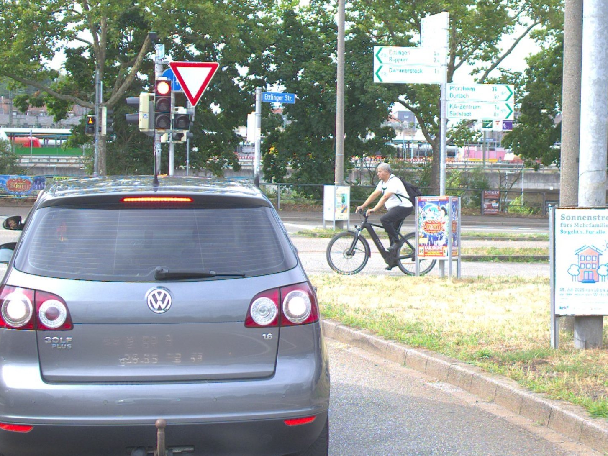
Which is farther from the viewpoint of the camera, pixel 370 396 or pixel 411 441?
pixel 370 396

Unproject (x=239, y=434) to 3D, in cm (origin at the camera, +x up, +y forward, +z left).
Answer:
(-95, 667, 30)

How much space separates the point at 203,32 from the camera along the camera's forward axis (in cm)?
4810

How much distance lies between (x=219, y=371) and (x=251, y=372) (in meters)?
0.15

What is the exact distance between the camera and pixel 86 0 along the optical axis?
46.3m

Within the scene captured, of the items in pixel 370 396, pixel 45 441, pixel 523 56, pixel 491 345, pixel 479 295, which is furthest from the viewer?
pixel 523 56

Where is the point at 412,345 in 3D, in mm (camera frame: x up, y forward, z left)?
(-996, 12247, -931)

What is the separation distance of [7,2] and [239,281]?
36.9 meters

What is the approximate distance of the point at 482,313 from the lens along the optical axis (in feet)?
49.3

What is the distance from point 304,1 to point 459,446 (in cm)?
4202

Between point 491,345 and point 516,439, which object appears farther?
point 491,345

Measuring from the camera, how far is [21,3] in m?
45.8

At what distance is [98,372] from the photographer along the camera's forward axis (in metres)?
6.63

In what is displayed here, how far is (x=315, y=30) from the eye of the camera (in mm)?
48627

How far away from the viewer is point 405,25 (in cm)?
4881

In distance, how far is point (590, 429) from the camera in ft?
27.3

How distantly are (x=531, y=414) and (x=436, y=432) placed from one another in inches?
33.8

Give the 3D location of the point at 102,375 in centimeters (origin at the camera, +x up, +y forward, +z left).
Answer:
(-68, 662, 93)

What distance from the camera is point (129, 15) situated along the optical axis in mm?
43214

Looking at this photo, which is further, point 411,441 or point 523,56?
point 523,56

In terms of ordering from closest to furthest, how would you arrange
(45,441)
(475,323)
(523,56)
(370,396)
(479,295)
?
(45,441) < (370,396) < (475,323) < (479,295) < (523,56)

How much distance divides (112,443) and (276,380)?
81 cm

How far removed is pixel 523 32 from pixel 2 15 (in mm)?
16759
